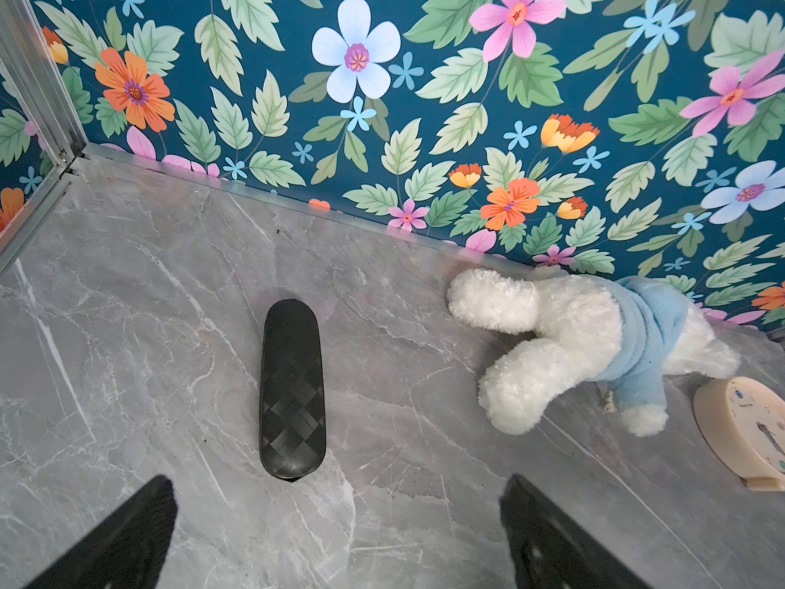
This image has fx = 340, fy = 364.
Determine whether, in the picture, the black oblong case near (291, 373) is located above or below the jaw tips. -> Above.
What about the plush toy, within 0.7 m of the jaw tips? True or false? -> True.
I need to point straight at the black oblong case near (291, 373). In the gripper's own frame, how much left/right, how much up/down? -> Left: 0.050 m, then down: 0.114 m.
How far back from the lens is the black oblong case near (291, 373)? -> 0.320 m.
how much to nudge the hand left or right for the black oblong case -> Left: 0.050 m.
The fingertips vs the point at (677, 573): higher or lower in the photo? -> Higher.
